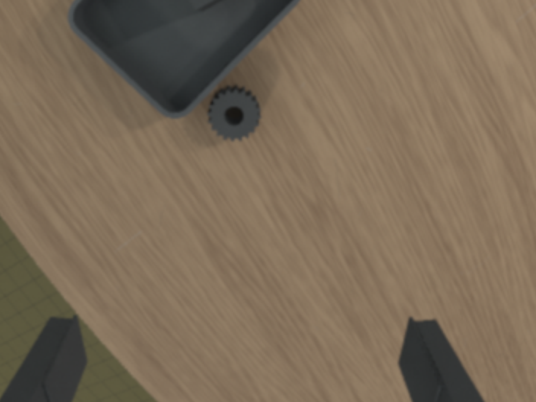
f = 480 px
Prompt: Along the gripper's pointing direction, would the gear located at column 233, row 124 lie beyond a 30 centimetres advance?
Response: no

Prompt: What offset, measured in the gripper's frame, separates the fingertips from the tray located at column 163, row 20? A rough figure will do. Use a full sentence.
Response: The fingertips will meet the tray located at column 163, row 20 after a gripper-frame move of 5 centimetres left, 6 centimetres up and 19 centimetres forward.

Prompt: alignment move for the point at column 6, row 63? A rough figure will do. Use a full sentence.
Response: Pointing the fingers straight at the point at column 6, row 63 calls for a shift of 15 centimetres left and 4 centimetres up.

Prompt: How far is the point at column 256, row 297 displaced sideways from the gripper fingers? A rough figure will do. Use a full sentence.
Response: To be in line with the point at column 256, row 297, the fingertips should slide 1 centimetre right.

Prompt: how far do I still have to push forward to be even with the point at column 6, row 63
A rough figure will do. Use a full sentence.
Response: The forward offset of the point at column 6, row 63 from the gripper's fingertips along the gripper's pointing direction is 19 centimetres.

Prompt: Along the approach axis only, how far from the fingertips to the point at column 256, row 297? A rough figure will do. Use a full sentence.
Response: In the gripper's forward direction, the gap from the tips to the point at column 256, row 297 measures 19 centimetres.

